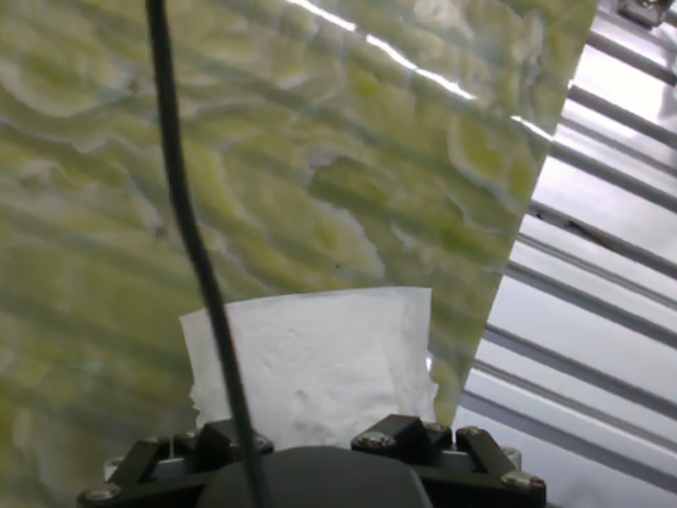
[INFO] closer one (point column 113, row 267, point column 539, row 116): point column 113, row 267
[INFO] lens-to-point column 480, row 268 distance: 37.1 cm
[INFO] estimated depth of point column 364, row 247: 35.9 cm
[INFO] 3D dist point column 539, row 116 to point column 480, row 268: 10.3 cm
[INFO] which farther point column 631, row 47 or point column 120, row 44: point column 631, row 47
